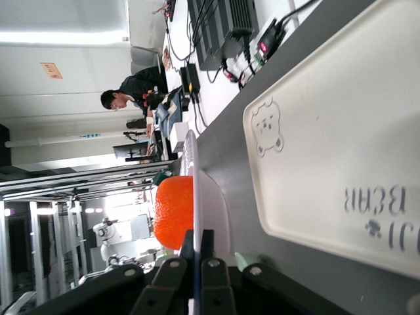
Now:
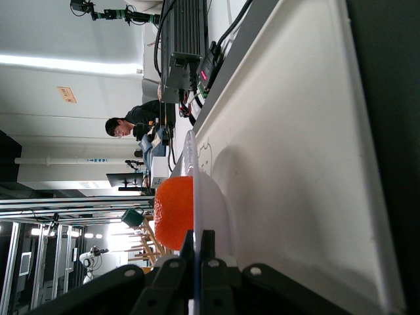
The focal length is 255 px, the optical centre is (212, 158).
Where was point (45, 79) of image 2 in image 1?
[26, 55]
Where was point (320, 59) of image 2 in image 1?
[406, 41]
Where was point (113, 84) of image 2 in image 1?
[99, 55]
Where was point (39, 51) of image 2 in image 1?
[15, 24]
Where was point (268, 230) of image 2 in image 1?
[357, 147]
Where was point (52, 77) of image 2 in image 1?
[34, 52]
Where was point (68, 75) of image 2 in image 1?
[51, 49]
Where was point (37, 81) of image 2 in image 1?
[18, 58]
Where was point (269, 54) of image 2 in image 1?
[354, 35]
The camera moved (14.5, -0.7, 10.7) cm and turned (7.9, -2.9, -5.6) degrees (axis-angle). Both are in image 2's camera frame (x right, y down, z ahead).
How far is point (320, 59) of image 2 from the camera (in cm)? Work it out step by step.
Same point in image 1: (406, 41)
Lens distortion: small
Corrected for the turn = (406, 41) rotated by (-7.9, 2.9, 5.6) degrees = (426, 97)
Parallax in x = 426 - 320 = 106 px
Pixels from centre = 426 - 212 = 214 px
Depth = (focal length · move right - pixels from centre · move ahead) / parallax = (255 · 14.5 - 214 · 10.7) / 106 = (3697.5 - 2289.8) / 106 = 1407.7 / 106 = 13.3 cm
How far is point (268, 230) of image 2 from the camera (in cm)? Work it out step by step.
Same point in image 1: (357, 147)
Lens distortion: small
Corrected for the turn = (357, 147) rotated by (-7.9, 2.9, 5.6) degrees = (374, 198)
Parallax in x = 374 - 268 = 106 px
Pixels from centre = 374 - 212 = 162 px
Depth = (focal length · move right - pixels from centre · move ahead) / parallax = (255 · 14.5 - 162 · 10.7) / 106 = (3697.5 - 1733.4) / 106 = 1964.1 / 106 = 18.5 cm
